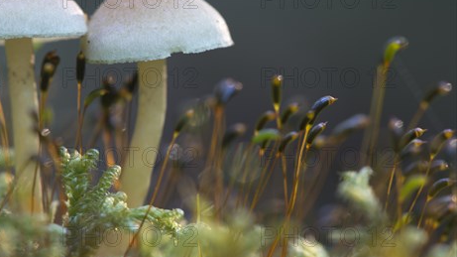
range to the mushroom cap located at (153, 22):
4.4 in
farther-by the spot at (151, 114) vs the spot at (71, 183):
0.9 in
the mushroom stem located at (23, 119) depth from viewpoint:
4.6 in
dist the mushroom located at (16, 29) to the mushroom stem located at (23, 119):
0.6 in
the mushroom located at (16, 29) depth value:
4.2 in
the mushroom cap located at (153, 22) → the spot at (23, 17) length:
0.6 in
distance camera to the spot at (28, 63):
4.6 in
